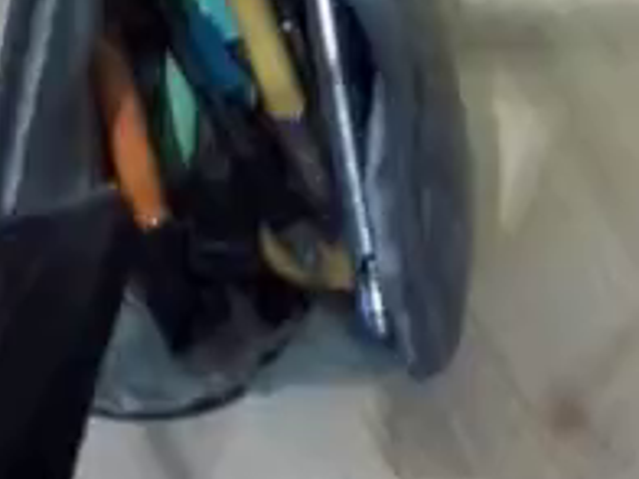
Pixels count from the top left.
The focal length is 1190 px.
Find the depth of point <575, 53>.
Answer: 13.0 inches.
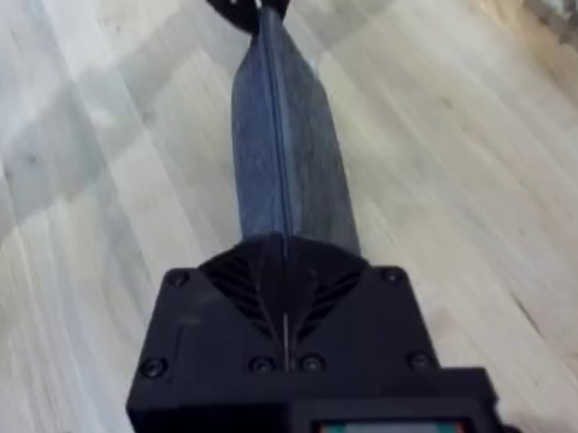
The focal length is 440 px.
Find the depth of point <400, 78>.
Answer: 15.2 inches.
